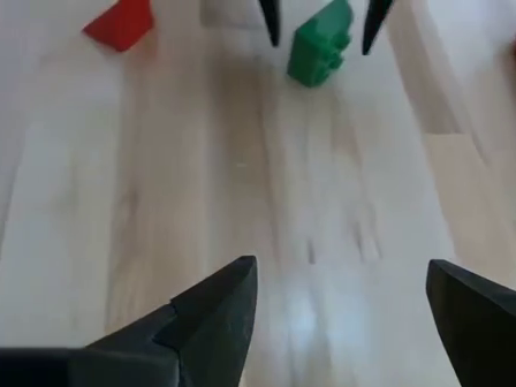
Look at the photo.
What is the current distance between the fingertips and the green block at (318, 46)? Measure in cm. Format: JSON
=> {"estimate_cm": 14.8}
